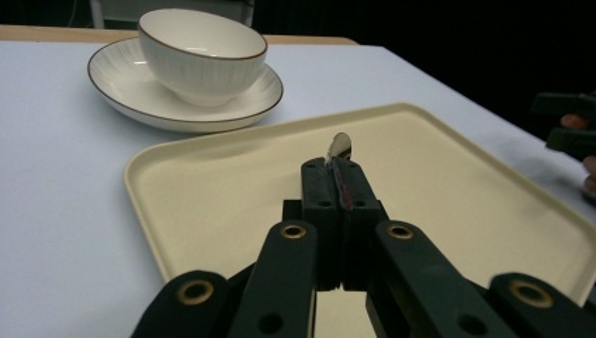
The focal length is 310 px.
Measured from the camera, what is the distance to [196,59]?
244 millimetres

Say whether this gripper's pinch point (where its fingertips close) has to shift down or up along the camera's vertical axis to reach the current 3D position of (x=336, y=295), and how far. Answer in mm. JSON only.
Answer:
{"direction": "down", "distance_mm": 73}

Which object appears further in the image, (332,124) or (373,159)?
(332,124)

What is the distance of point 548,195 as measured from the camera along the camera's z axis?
335 mm

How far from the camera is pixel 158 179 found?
0.749 feet

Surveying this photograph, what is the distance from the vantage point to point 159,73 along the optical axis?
0.866 ft

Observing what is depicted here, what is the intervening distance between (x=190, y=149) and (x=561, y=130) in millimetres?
356

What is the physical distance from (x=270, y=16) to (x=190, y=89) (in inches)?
70.15

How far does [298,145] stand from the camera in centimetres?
30.5

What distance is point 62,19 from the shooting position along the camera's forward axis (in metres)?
1.356

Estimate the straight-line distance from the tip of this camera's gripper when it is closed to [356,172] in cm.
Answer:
1.7

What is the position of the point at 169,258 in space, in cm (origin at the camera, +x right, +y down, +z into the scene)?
(-7.8, 5.4, 18.5)

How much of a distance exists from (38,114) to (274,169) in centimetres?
20.0

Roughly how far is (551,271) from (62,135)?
423 millimetres

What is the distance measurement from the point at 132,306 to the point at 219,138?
14.7 centimetres

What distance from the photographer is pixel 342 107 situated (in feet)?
1.316

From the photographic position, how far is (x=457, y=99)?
547mm

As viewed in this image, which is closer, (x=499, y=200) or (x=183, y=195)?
(x=183, y=195)

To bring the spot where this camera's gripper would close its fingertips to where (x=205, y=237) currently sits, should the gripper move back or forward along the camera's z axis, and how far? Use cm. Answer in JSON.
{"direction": "forward", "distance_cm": 8.9}

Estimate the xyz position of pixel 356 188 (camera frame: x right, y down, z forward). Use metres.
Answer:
(0.017, 0.005, 0.090)

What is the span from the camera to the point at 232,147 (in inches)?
10.85

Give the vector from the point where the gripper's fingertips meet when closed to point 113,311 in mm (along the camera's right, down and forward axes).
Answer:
(-106, 67, 44)

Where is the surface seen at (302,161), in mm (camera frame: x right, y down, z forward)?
(4, -8, 289)

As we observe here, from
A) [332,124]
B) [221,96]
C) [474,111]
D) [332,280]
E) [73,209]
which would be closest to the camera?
[332,280]

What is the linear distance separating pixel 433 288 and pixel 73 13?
182.8cm

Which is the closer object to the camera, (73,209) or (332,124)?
(73,209)

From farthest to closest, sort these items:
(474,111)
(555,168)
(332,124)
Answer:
(474,111)
(555,168)
(332,124)
